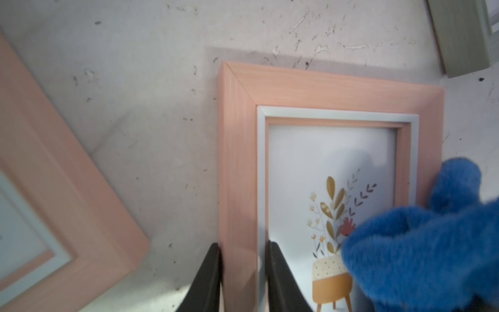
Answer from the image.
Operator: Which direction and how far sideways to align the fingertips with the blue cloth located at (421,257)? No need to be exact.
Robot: Right by 9 centimeters
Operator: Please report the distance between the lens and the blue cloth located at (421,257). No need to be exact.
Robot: About 8 centimeters
